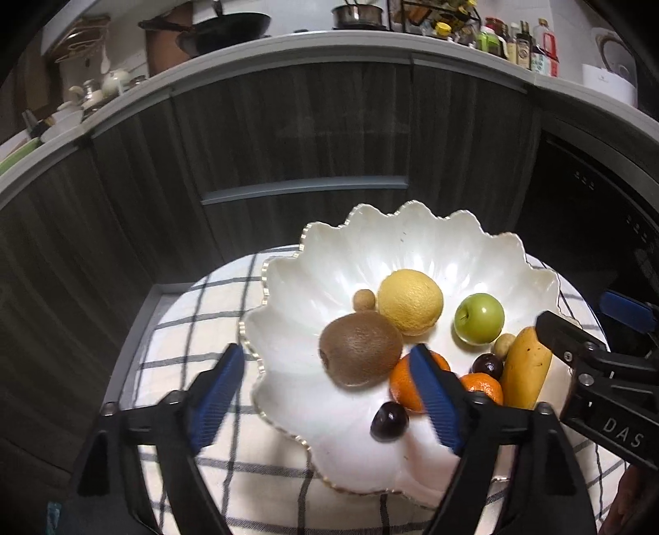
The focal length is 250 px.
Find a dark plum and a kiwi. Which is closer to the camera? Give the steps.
Dark plum: pixel (389, 421), depth ~ 14.5 cm
Kiwi: pixel (361, 350), depth ~ 16.9 cm
Depths: 14.5 < 16.9
Answer: dark plum
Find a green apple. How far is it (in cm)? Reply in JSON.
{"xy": [478, 317], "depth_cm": 18.5}
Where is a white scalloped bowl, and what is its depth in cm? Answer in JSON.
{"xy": [296, 263], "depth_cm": 23.6}
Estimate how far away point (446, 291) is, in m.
0.259
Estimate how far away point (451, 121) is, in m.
0.493
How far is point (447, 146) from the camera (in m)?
0.545
